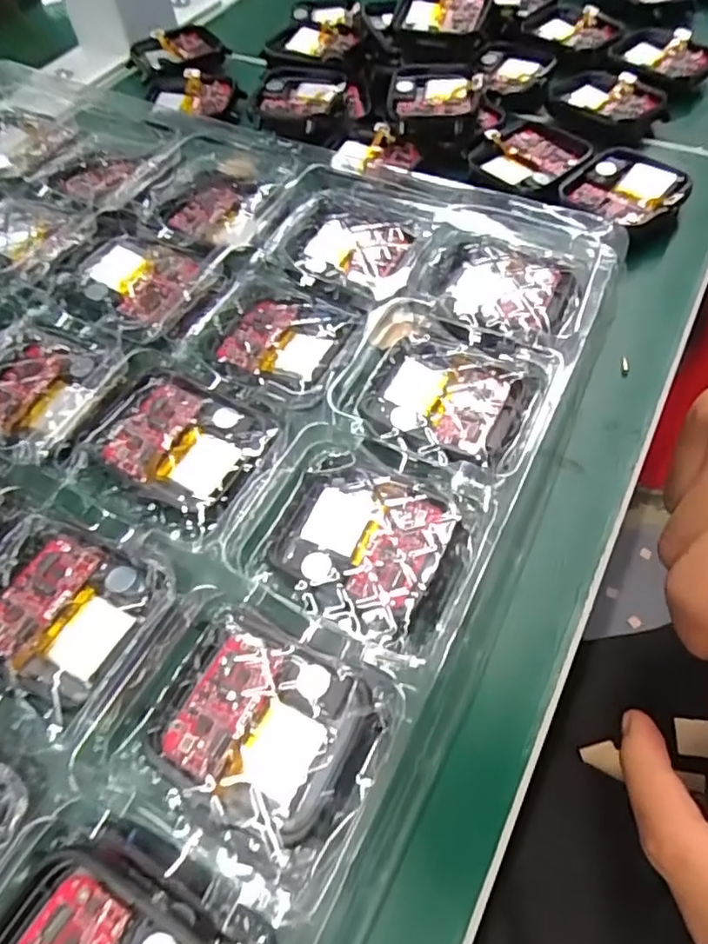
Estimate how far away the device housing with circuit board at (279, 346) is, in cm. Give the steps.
Edges: (217, 347), (344, 346)
True size ~ 4.0 cm
Size in the image = sqrt((344 - 217)**2 + (347 - 346)**2) = 127 px
Focal length ~ 600 px
Depth = focal length * true size / size in the image = 600 * 4.0 / 127 = 18.9 cm
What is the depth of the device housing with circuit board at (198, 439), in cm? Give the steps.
Edges: (120, 407), (246, 480)
True size ~ 4.1 cm
Size in the image = sqrt((246 - 120)**2 + (480 - 407)**2) = 146 px
Depth = focal length * true size / size in the image = 600 * 4.1 / 146 = 16.8 cm
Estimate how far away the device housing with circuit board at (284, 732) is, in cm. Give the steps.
Edges: (172, 685), (369, 787)
True size ~ 4.8 cm
Size in the image = sqrt((369 - 172)**2 + (787 - 685)**2) = 222 px
Depth = focal length * true size / size in the image = 600 * 4.8 / 222 = 13.0 cm
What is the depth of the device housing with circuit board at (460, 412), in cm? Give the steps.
Edges: (373, 375), (520, 430)
True size ~ 4.5 cm
Size in the image = sqrt((520 - 373)**2 + (430 - 375)**2) = 157 px
Depth = focal length * true size / size in the image = 600 * 4.5 / 157 = 17.2 cm
